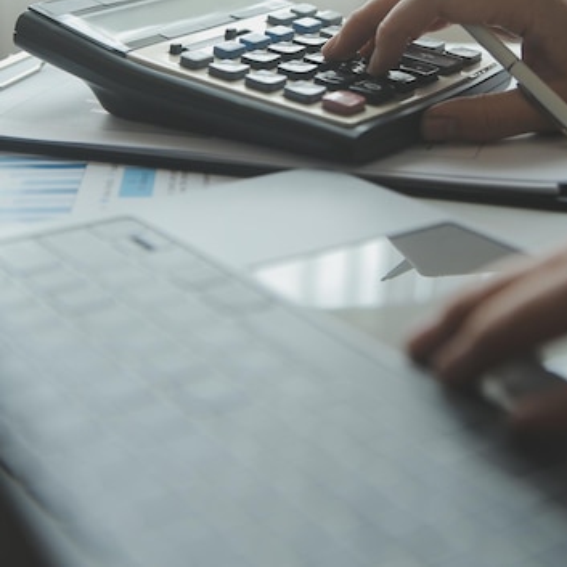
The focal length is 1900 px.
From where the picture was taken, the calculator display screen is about 0.83 m away.
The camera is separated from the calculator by 0.75 m.
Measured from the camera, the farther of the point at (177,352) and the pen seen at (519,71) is the pen seen at (519,71).
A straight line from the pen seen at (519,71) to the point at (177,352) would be 0.23 m long.
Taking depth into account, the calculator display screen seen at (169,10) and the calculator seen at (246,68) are 0.09 m apart.
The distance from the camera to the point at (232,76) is 0.74 m.
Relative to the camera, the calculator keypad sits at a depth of 0.76 m.
